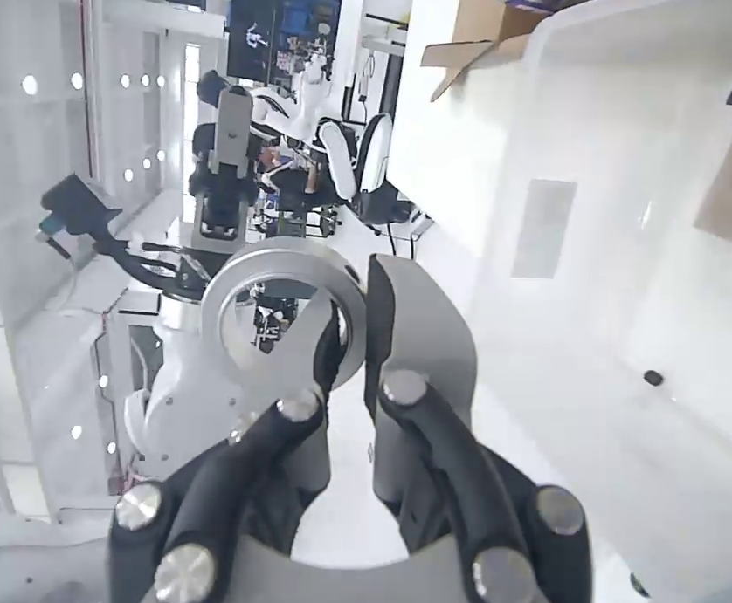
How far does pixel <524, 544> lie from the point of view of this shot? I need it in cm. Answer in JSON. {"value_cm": 6.3}
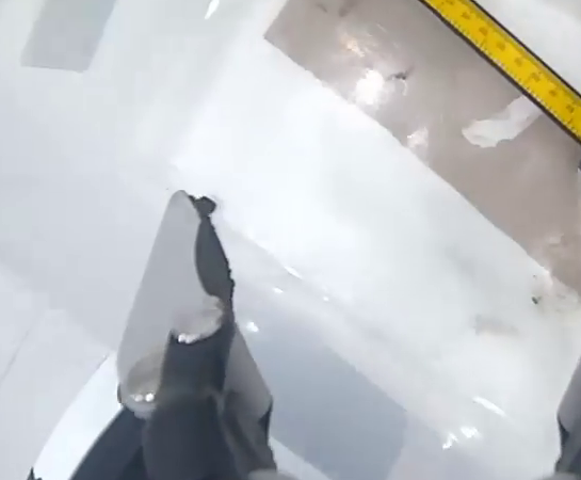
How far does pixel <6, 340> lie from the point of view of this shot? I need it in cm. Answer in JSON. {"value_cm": 120.1}
